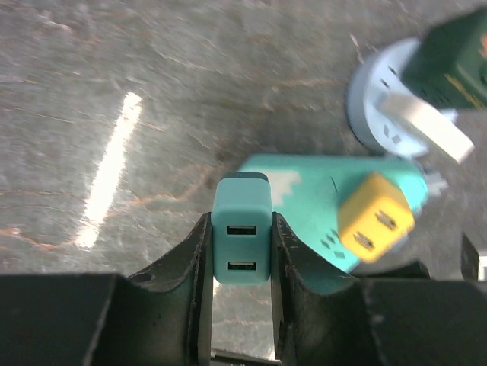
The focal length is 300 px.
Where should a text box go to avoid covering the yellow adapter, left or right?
left
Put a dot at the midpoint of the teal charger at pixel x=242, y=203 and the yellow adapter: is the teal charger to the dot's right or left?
left
